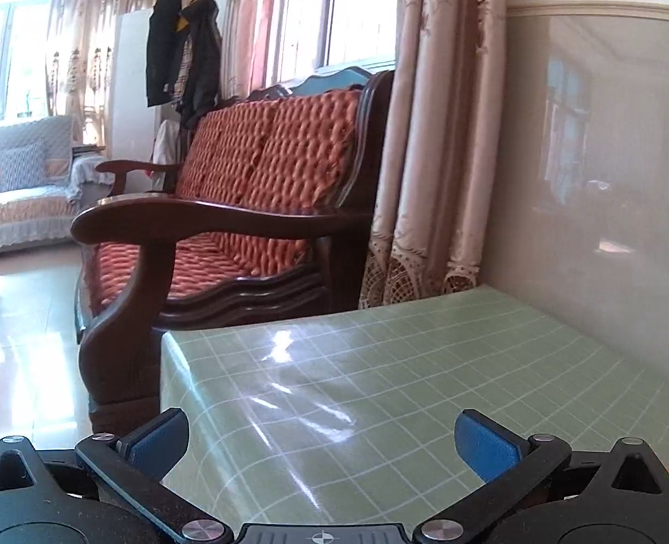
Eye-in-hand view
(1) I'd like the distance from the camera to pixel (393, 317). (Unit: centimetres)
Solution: 50.3cm
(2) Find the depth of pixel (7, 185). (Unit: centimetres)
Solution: 209.4cm
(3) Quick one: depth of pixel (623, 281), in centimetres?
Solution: 51.1cm
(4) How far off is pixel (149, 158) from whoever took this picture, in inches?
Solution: 101.6in
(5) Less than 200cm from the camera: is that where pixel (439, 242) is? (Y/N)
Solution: Y
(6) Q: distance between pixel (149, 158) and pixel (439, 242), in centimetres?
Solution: 248.8cm
